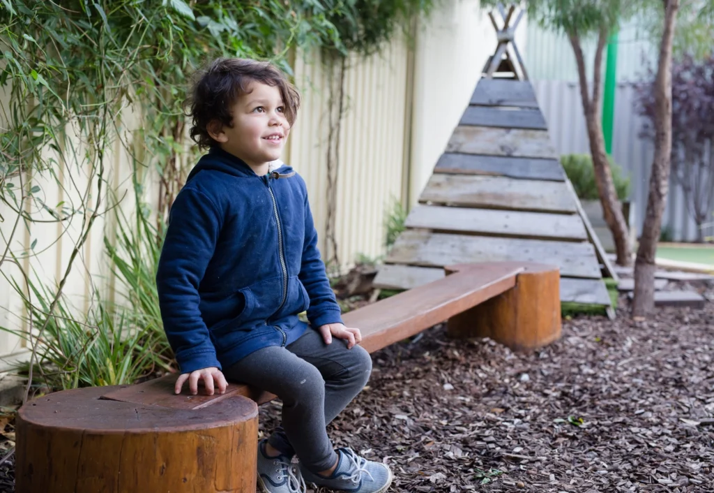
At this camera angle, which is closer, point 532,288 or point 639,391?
point 639,391

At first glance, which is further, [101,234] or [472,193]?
[472,193]

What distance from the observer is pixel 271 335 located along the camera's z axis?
1.90 m

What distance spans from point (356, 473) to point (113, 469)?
826 mm

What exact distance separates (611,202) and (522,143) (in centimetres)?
170

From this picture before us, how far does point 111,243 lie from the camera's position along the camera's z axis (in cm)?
314

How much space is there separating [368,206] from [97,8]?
400 centimetres

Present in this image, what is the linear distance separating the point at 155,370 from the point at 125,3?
1.33 metres

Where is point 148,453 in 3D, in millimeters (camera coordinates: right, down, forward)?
(-385, 383, 1398)

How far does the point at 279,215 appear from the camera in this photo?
196 centimetres

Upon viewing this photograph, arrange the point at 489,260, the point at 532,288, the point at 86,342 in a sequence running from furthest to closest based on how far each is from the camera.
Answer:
the point at 489,260
the point at 532,288
the point at 86,342

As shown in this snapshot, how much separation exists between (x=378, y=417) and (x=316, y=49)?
281 centimetres

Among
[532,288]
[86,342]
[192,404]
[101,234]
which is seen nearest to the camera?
[192,404]

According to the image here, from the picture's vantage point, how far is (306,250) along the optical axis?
216cm

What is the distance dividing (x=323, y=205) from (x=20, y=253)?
2733mm

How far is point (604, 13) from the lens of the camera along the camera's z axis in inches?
240

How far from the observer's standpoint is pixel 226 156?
6.32ft

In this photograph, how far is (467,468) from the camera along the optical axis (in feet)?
7.63

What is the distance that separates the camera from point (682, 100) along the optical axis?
500 inches

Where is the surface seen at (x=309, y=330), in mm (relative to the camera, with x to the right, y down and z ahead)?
(-128, 229, 2061)

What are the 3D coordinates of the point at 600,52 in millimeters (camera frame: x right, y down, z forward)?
(2172, -1724, 6734)

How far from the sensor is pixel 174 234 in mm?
1794
